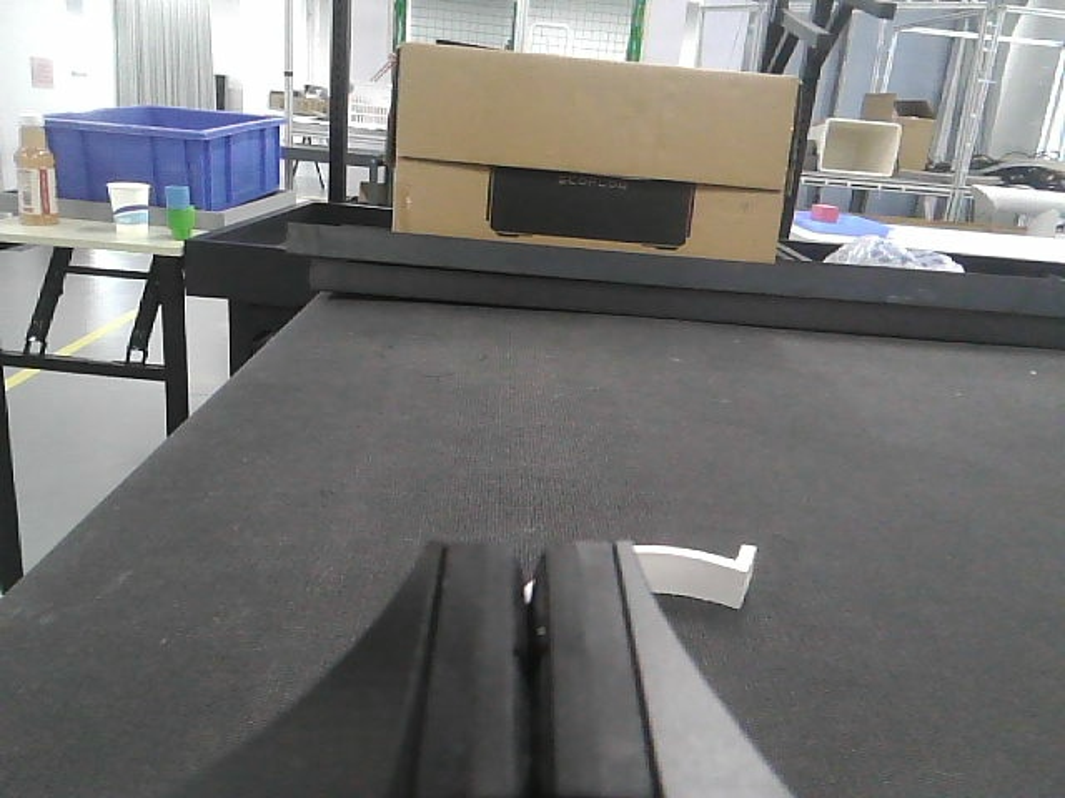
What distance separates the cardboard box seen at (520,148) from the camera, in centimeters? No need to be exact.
Roughly 94 cm.
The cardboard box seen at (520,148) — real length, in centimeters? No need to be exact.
Around 46 cm long.
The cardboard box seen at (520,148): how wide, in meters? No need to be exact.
I'd say 0.21 m.
